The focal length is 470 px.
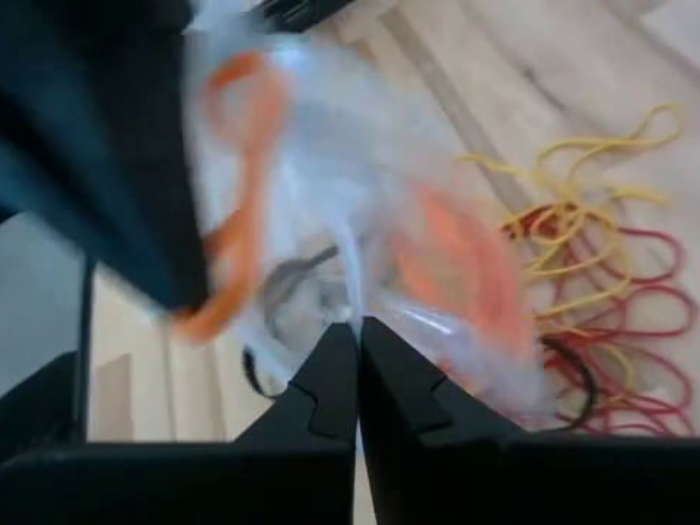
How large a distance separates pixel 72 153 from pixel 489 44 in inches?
15.88

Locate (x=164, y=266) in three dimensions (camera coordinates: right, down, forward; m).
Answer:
(-0.041, 0.001, 0.101)

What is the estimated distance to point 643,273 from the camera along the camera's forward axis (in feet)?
0.946

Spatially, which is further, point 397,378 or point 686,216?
point 686,216

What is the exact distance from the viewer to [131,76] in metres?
0.101

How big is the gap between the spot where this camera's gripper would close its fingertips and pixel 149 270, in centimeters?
4.9

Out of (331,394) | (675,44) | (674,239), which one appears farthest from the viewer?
(675,44)

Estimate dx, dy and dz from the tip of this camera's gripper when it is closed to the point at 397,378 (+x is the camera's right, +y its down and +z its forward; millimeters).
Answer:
(7, 0, -35)

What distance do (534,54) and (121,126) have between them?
1.255ft

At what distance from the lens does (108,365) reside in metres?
0.417

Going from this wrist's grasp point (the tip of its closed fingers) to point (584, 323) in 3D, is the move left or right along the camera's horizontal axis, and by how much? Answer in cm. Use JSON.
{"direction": "right", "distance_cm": 13.4}

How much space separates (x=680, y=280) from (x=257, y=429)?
29.5 centimetres

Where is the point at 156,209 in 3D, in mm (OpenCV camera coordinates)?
(-42, -12, 99)

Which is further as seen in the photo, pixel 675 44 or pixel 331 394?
pixel 675 44

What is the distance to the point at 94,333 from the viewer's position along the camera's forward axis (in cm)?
44.4

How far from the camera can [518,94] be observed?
1.252ft

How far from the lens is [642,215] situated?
0.997 feet

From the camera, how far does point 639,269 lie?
290mm

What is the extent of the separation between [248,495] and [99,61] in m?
0.093

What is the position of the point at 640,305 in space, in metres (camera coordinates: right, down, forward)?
(0.164, 0.024, 0.281)

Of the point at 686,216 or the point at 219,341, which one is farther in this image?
the point at 219,341

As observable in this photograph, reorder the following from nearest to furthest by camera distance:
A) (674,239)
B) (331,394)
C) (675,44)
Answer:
1. (331,394)
2. (674,239)
3. (675,44)

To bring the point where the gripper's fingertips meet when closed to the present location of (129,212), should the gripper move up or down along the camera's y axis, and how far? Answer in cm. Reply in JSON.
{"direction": "up", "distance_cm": 2.9}

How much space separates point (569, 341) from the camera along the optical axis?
28.3 centimetres

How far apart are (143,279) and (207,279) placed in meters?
0.014

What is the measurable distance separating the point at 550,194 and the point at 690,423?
15.5 centimetres

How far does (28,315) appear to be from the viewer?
5.824ft
